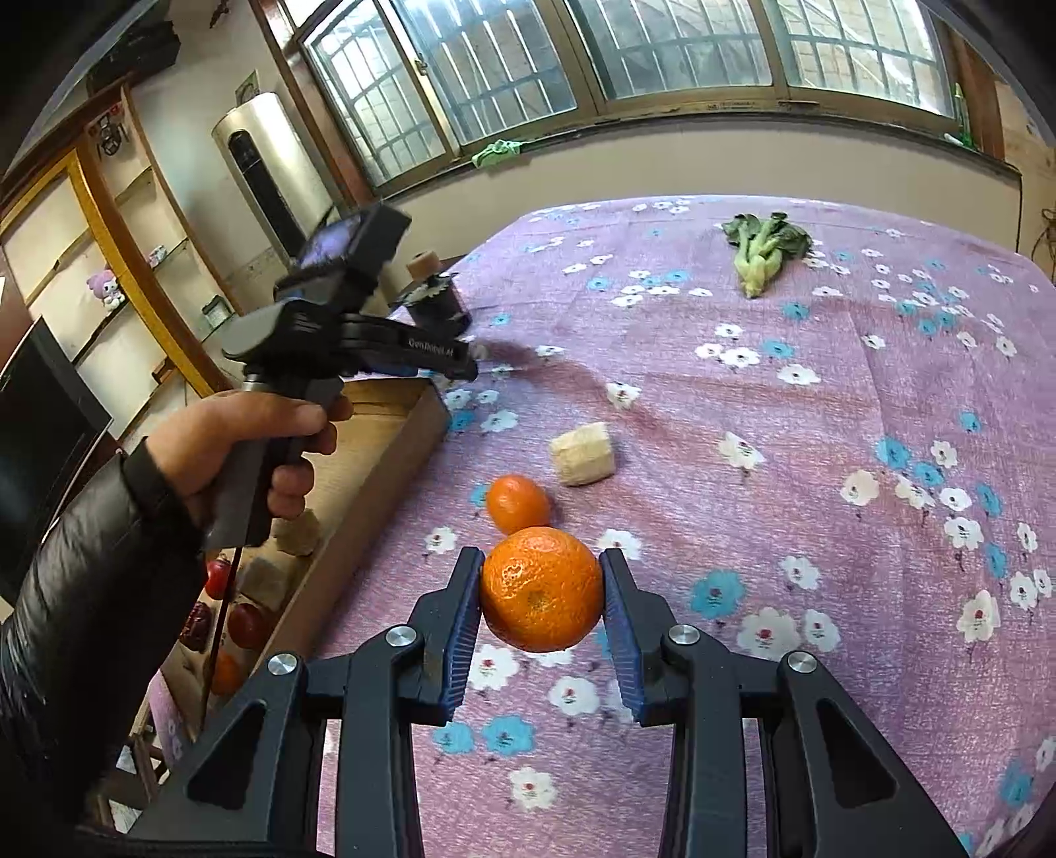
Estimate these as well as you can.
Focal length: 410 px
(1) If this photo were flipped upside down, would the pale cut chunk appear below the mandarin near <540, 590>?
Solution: yes
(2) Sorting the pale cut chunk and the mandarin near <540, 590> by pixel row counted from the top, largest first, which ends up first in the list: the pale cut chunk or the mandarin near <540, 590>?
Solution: the mandarin
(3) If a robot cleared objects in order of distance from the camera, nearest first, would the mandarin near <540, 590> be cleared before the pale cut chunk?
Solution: yes
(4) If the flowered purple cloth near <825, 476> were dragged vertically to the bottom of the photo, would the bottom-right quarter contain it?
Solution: yes
